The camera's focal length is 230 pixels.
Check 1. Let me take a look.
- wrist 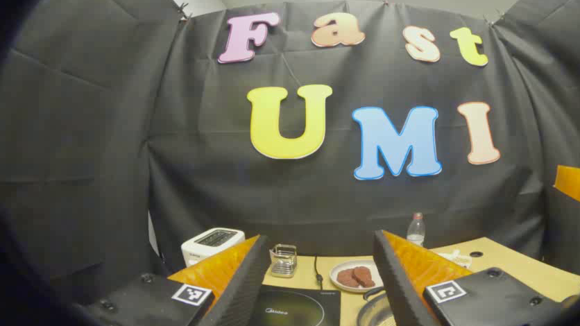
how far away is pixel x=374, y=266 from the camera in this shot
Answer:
about 68.7 cm
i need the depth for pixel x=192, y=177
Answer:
about 94.7 cm
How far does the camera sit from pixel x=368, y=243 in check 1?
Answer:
about 83.6 cm
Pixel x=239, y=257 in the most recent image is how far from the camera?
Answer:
about 12.7 cm
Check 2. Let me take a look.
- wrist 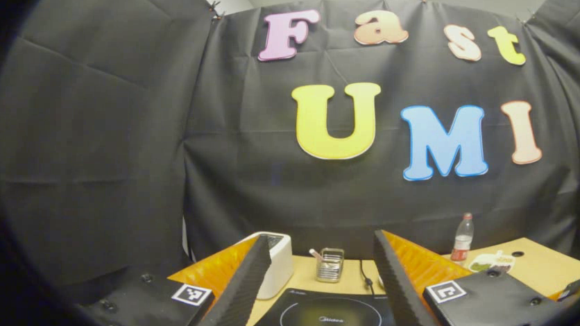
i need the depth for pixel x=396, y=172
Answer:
about 77.6 cm
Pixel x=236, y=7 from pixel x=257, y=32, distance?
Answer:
about 157.6 cm
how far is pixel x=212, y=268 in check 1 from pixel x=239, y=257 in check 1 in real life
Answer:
about 2.2 cm
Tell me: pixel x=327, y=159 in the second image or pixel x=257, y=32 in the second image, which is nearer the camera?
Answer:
pixel x=327, y=159 in the second image
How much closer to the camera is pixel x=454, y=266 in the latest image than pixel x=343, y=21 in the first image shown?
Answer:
81.9 cm
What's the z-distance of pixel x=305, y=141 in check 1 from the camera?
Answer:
about 88.6 cm
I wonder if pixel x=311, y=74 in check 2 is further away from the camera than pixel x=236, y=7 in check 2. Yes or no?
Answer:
no
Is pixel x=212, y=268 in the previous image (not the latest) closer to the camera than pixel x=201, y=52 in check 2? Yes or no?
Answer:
yes
